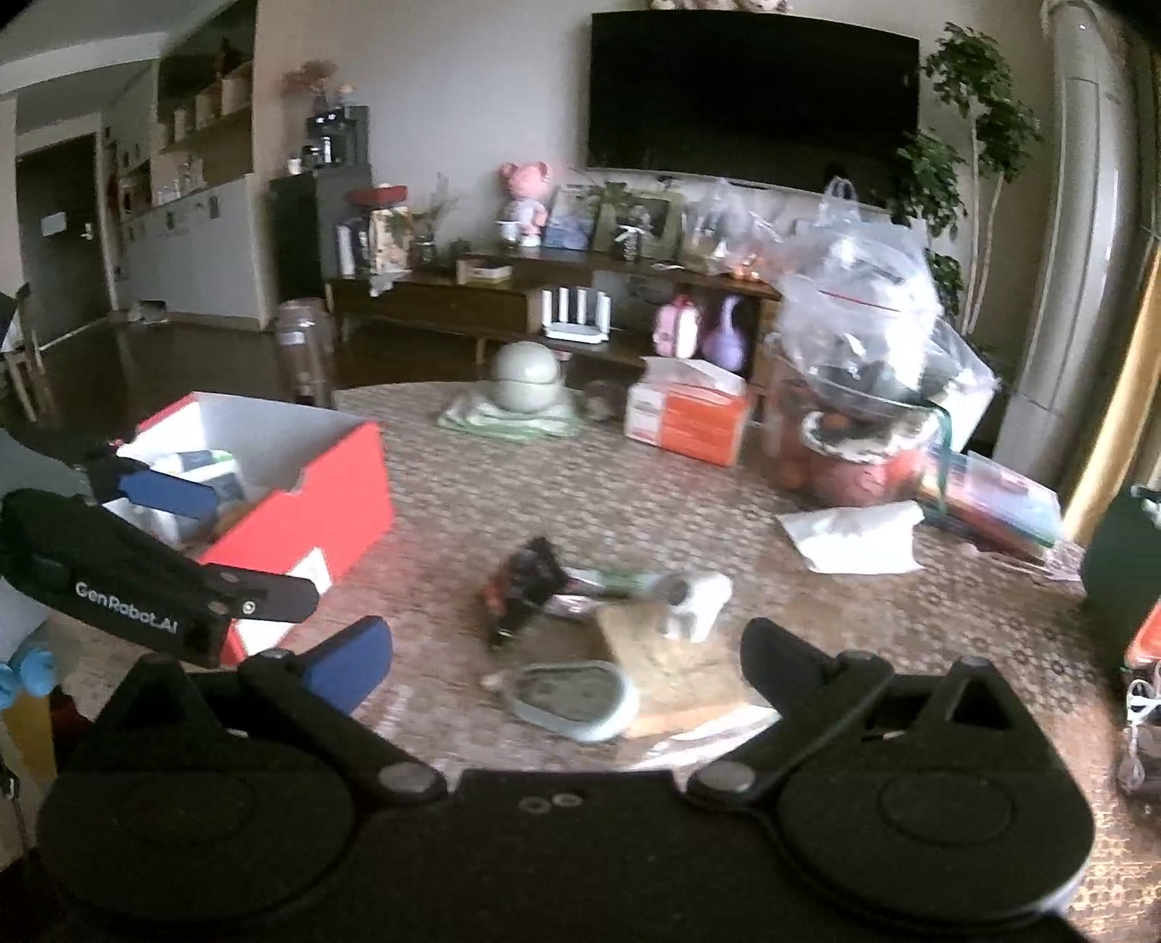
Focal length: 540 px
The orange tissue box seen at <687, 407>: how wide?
approximately 0.137 meters
